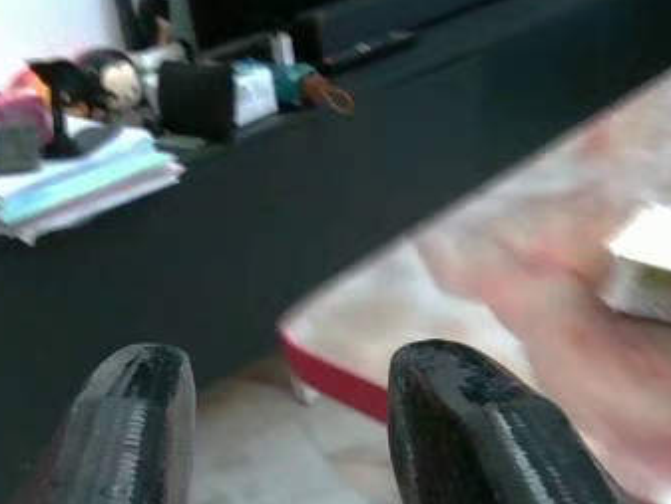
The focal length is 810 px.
Find the distance between the spot at pixel (x=562, y=501) and the camera. 6.4 cm.
depth of the spot at pixel (x=104, y=471) 6.3 cm.
Roughly how much farther back than the spot at pixel (x=500, y=244) is the spot at pixel (x=16, y=178)? 54.7 cm.
Tell me how far into the scene the spot at pixel (x=305, y=60) sits, measured from the camera. 134.7 cm.
I'd like the distance from the camera to the spot at pixel (x=198, y=64). 107.5 cm.
Give me the range from the camera to the spot at pixel (x=480, y=236). 38.1 cm.
